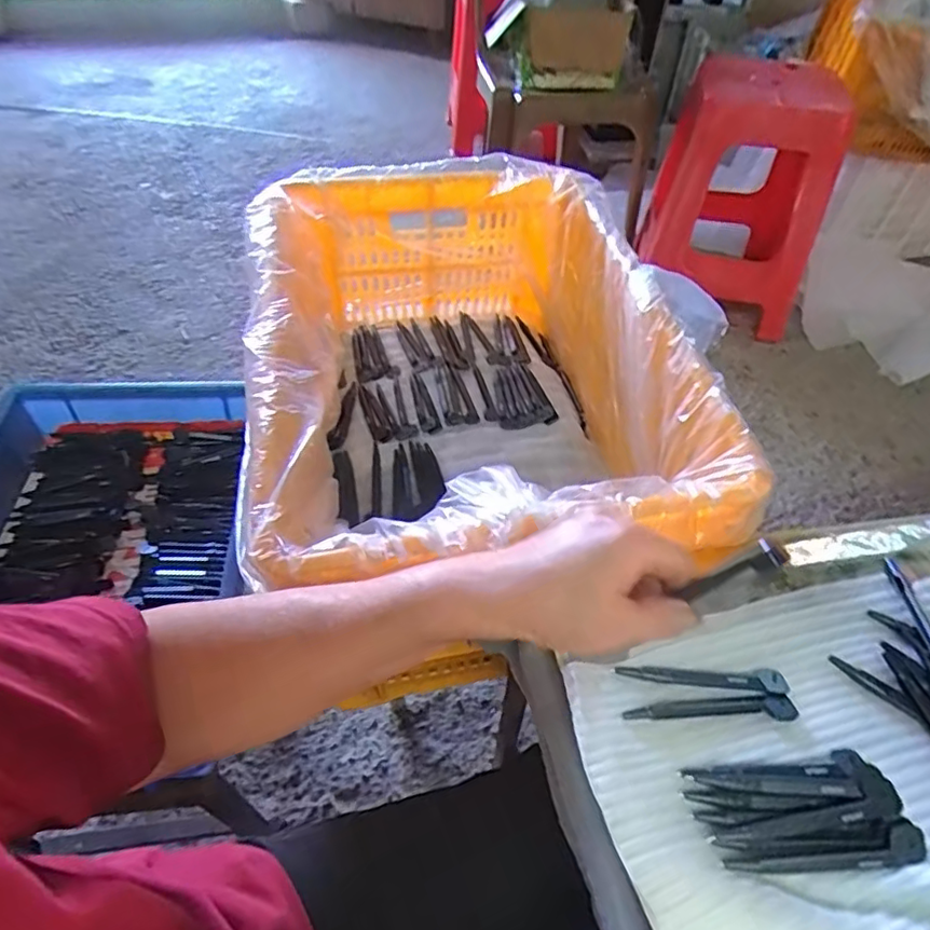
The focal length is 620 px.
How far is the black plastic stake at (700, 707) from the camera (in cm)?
34.6
